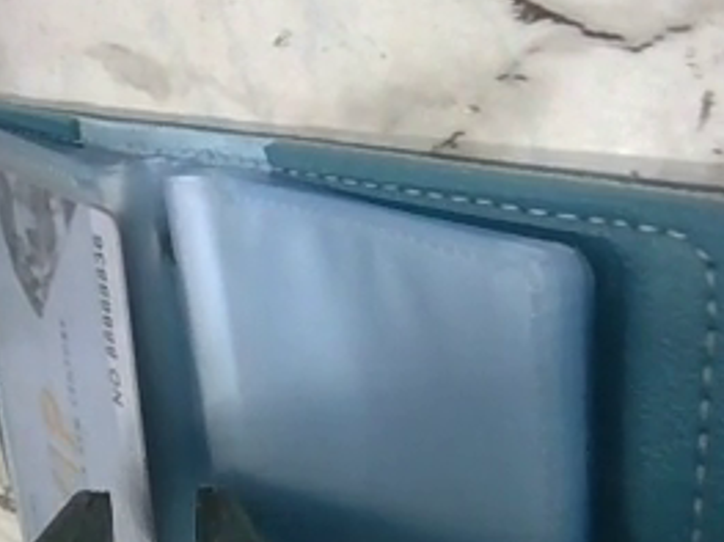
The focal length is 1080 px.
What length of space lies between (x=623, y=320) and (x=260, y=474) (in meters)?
0.059

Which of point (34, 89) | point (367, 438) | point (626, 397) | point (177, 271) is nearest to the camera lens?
point (626, 397)

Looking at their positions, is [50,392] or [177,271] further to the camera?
[50,392]

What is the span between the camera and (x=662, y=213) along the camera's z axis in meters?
0.092

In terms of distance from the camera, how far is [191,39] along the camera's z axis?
134 millimetres

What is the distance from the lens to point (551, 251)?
0.097 m

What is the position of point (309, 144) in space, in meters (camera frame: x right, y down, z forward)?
(-0.006, -0.014, 0.123)

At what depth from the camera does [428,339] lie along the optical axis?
110 millimetres

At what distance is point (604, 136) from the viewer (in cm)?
9.7

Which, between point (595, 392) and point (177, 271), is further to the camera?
point (177, 271)

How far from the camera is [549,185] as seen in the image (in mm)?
100

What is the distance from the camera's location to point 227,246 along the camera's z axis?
0.432 feet

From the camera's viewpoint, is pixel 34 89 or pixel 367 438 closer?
pixel 367 438

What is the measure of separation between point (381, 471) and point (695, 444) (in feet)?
0.120

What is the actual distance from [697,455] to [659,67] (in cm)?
3.2

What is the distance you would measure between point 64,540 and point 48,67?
7.9 centimetres

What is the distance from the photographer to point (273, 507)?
139 millimetres

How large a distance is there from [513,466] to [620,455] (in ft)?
0.033

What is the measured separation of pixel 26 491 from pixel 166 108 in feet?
0.301

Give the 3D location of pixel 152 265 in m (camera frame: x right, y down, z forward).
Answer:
(-0.028, -0.001, 0.143)

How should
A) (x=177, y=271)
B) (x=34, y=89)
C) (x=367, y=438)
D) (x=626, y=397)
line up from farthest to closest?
(x=34, y=89), (x=177, y=271), (x=367, y=438), (x=626, y=397)

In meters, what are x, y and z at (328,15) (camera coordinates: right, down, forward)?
(-0.004, -0.026, 0.116)

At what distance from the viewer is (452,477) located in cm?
11.2
